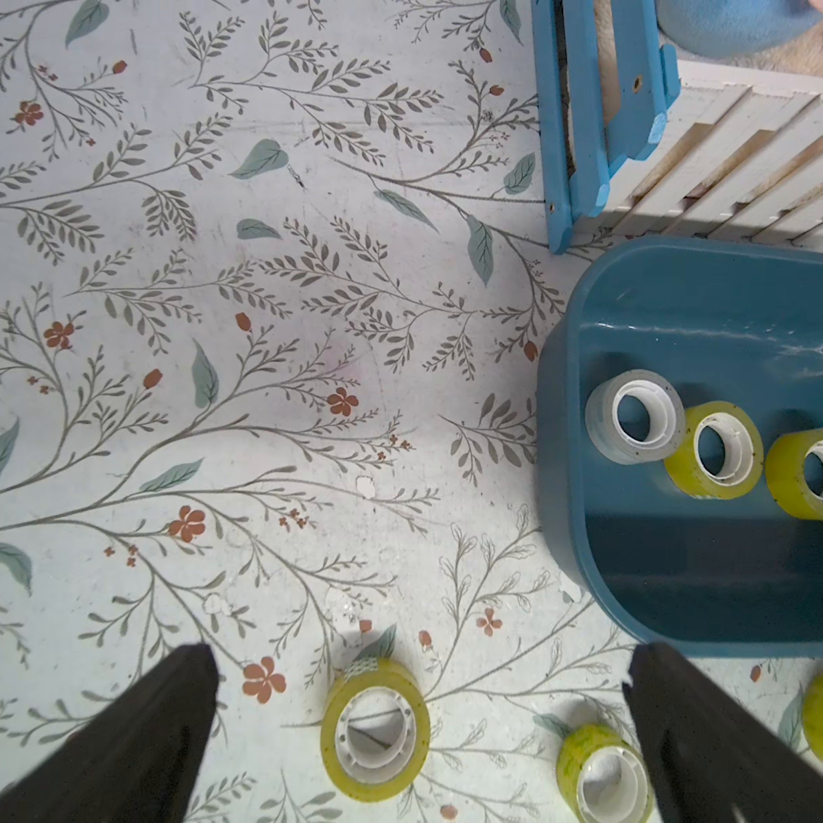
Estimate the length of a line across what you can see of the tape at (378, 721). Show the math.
Real size ≈ 4.7 cm
Edge pixels: (321, 730), (429, 730)
Size in pixels = 429 - 321 = 108 px
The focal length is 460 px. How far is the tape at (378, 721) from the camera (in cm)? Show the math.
Depth = focal length · real size / size in pixels = 460 · 4.7 / 108 = 20.0 cm
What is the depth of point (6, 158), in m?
0.23
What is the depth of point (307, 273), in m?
0.24
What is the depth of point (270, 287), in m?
0.24
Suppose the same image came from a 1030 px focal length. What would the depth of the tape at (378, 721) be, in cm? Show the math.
Depth = focal length · real size / size in pixels = 1030 · 4.7 / 108 = 44.8 cm
